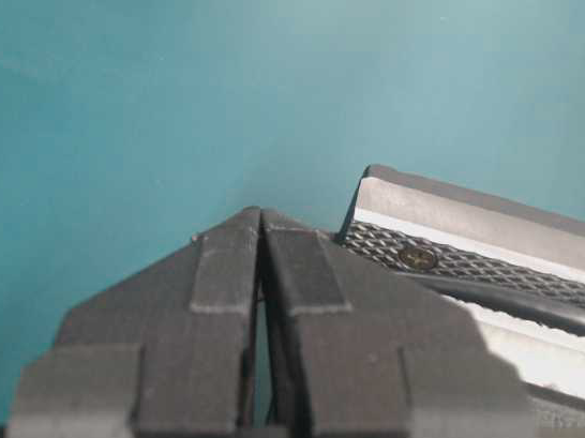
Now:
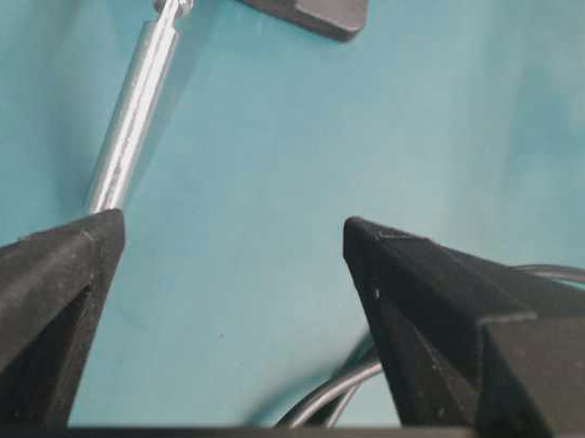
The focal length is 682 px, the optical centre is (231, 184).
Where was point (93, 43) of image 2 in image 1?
out of view
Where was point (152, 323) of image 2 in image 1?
out of view
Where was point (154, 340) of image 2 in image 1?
out of view
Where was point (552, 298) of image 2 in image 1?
on the gripper
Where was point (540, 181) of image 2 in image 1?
out of view
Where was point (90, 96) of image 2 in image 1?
out of view
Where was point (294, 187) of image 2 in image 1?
out of view
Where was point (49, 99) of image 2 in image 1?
out of view
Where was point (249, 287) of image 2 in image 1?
out of view
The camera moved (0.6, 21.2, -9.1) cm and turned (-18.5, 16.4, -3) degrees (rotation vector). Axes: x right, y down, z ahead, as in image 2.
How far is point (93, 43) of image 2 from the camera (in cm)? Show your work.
Same point in image 1: out of view, so can't triangulate
Depth by eye ≈ 23.7 cm
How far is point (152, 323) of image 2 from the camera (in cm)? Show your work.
Same point in image 1: out of view, so can't triangulate
Depth by eye ≈ 21.5 cm
